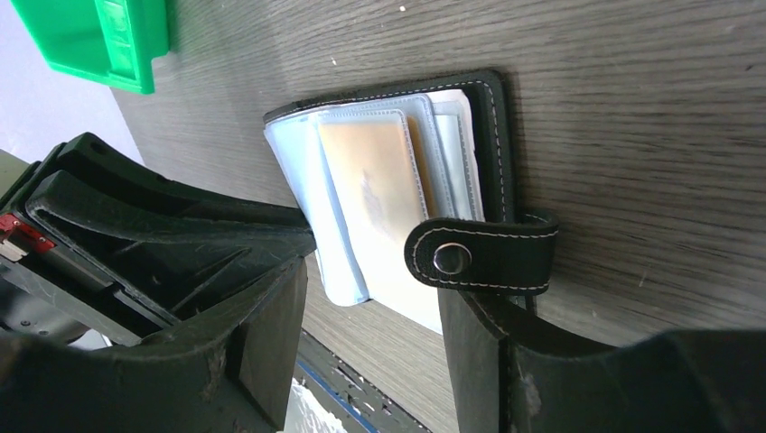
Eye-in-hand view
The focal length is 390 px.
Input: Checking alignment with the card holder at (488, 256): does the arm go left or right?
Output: right
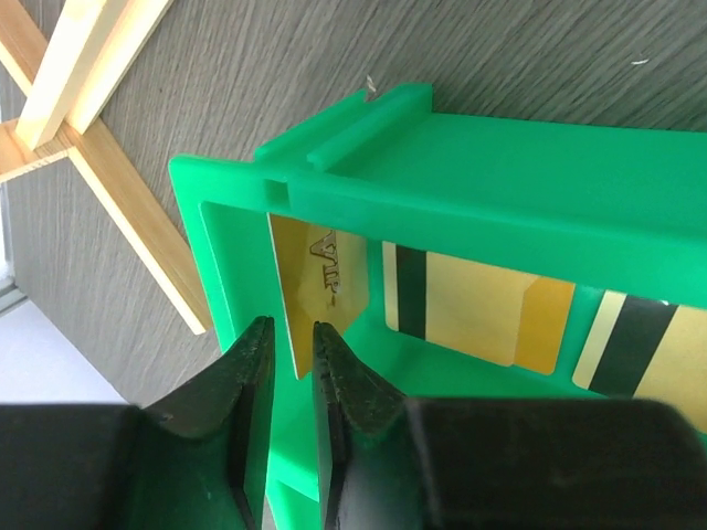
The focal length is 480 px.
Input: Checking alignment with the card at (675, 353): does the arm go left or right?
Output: right
